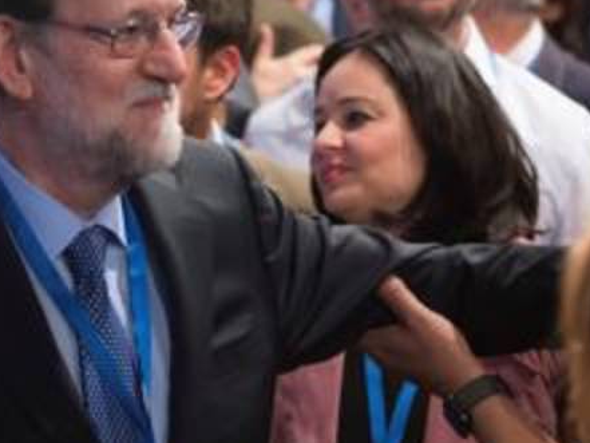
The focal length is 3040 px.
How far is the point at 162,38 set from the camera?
3.82m

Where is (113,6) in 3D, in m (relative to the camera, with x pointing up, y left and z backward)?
(0.27, 0.23, -3.78)

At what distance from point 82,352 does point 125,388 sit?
0.07 m

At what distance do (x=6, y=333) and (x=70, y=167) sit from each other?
0.25 meters

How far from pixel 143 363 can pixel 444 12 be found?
2788 millimetres

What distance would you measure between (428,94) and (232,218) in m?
1.09

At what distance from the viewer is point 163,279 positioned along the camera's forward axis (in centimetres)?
376

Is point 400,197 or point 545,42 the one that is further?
point 545,42

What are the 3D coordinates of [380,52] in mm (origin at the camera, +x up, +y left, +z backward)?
(277, -140, -5007)

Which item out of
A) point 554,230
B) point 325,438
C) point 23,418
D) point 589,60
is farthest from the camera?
point 589,60

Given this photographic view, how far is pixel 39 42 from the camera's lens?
12.4 ft

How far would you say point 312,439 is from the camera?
180 inches

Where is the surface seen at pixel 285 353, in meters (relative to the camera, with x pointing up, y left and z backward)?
(-0.17, 0.01, -3.90)

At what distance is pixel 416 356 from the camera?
403 cm

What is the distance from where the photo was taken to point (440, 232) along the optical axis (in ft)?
15.7

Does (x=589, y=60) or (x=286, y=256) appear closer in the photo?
(x=286, y=256)

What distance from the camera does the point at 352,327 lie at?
3.98m

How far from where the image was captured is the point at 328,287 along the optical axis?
3.95 metres

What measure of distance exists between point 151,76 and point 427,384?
1.95 ft

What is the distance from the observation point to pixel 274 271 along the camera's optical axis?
12.8 feet

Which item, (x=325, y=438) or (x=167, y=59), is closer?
(x=167, y=59)

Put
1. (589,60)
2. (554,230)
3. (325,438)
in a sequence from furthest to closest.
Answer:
(589,60) > (554,230) > (325,438)

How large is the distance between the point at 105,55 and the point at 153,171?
0.16m
